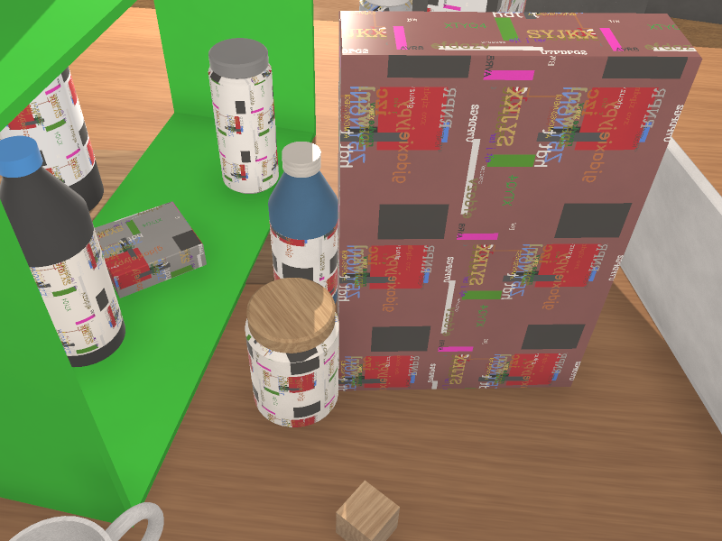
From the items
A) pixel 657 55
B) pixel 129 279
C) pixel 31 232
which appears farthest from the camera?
pixel 129 279

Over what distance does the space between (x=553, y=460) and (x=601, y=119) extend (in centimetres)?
27.1

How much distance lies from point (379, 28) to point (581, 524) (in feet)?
1.21

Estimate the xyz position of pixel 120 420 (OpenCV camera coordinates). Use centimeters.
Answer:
(-18.8, 11.7, 54.8)

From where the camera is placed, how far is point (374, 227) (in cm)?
45.6

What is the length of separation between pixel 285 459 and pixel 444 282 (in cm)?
18.3

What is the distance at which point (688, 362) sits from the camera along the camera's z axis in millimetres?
589

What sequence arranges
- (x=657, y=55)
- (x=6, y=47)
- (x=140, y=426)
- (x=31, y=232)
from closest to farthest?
(x=6, y=47), (x=657, y=55), (x=31, y=232), (x=140, y=426)

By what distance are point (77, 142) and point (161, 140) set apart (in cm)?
14.5

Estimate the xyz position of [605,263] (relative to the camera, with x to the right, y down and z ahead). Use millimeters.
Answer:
(169, -5, 488)

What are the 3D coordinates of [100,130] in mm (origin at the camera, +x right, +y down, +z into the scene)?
(-311, -167, 839)

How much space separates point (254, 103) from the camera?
671 millimetres

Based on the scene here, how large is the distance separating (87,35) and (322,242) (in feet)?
0.90

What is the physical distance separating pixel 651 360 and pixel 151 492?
0.43 meters

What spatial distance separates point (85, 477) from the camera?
17.82 inches

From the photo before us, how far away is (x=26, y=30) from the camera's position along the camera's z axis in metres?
0.34

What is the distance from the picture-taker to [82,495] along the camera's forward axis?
0.47 metres

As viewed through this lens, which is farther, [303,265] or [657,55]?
[303,265]

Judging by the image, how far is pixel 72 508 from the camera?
49.3cm

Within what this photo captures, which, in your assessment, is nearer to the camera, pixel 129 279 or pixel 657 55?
pixel 657 55

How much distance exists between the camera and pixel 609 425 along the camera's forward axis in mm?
565

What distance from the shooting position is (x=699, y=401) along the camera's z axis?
584mm
